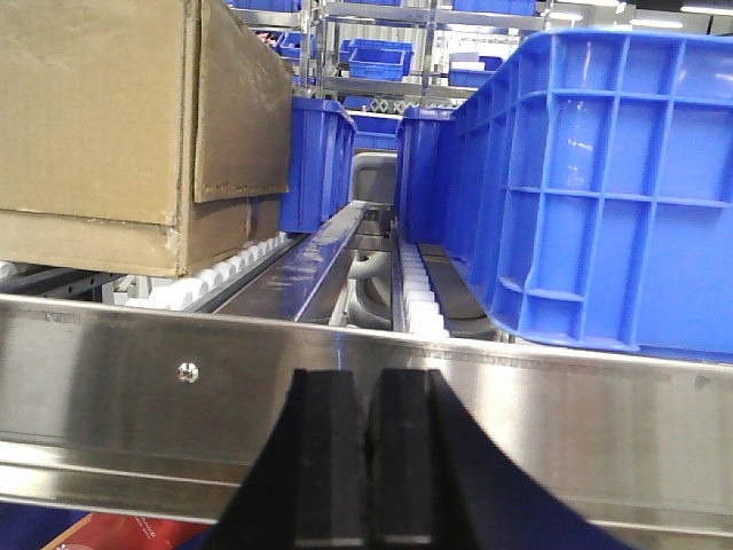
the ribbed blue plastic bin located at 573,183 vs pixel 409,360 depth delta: 4.1cm
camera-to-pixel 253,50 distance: 50.6cm
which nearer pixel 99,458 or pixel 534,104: pixel 99,458
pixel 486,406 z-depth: 25.2cm
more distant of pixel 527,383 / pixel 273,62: pixel 273,62
